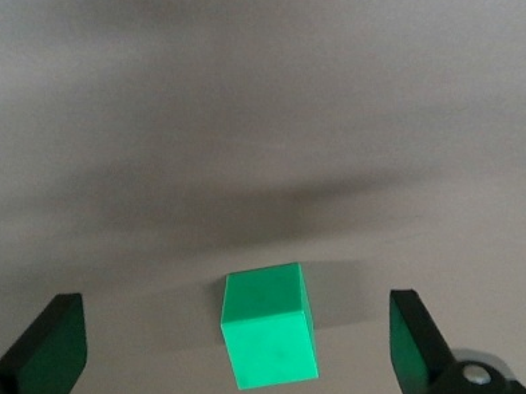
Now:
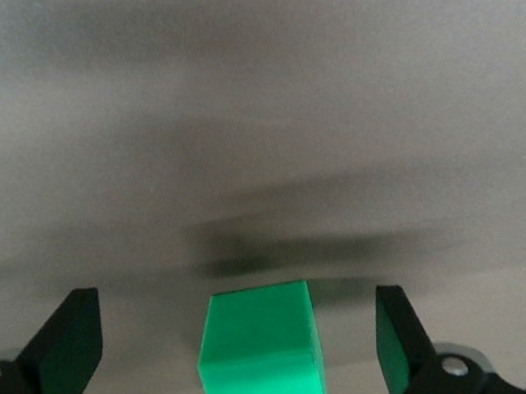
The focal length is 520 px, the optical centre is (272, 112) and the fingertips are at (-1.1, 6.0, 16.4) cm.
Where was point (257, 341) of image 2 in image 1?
[265, 303]
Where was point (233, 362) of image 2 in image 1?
[246, 321]
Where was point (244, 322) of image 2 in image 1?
[255, 291]
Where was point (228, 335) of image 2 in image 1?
[242, 302]
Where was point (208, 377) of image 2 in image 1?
[227, 332]
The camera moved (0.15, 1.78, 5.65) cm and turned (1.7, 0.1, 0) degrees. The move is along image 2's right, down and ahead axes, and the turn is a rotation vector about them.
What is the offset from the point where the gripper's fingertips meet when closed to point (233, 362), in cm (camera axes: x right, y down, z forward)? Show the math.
Match in image 1: (246, 321)
Lens distortion: small
Without the rotation = (246, 321) rotated by (-1.7, -0.1, 0) degrees = (245, 339)
Disparity in y = 339 − 362 = -23 px
Pixels from centre = 339 − 112 = 227 px
Depth = (focal length × move down − pixels from centre × move ahead) ÷ disparity = (520 × 1.78 − 227 × 5.65) ÷ (-23) = (925.6 − 1282.55) ÷ (-23) = -356.95 ÷ (-23) = 15.5 cm
Right of the camera = (x − centre x) × depth ÷ focal length = (233 − 272) × 15.5 ÷ 520 = -1.2 cm
Down from the camera = (y − centre y) × depth ÷ focal length = (362 − 112) × 15.5 ÷ 520 = 7.5 cm
Offset = (right, down, depth) − fingertips = (-1.2, 7.5, 15.5) − (-1.1, 6.0, 16.4) = (-0.1, 1.5, -0.9) cm
Would the fingertips close on that exact spot? maybe
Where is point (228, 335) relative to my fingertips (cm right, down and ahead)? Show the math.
Match in image 1: (242, 302)
Lens distortion: small
Without the rotation = (242, 302) rotated by (-1.7, -0.1, 0) degrees = (241, 320)
Disparity in y = 320 − 335 = -15 px
Pixels from centre = 320 − 112 = 208 px
Depth = (focal length × move down − pixels from centre × move ahead) ÷ disparity = (520 × 1.78 − 208 × 5.65) ÷ (-15) = (925.6 − 1175.2) ÷ (-15) = -249.6 ÷ (-15) = 16.6 cm
Right of the camera = (x − centre x) × depth ÷ focal length = (228 − 272) × 16.6 ÷ 520 = -1.4 cm
Down from the camera = (y − centre y) × depth ÷ focal length = (335 − 112) × 16.6 ÷ 520 = 7.1 cm
Offset = (right, down, depth) − fingertips = (-1.4, 7.1, 16.6) − (-1.1, 6.0, 16.4) = (-0.3, 1.1, 0.2) cm
Would the fingertips close on that exact spot? maybe
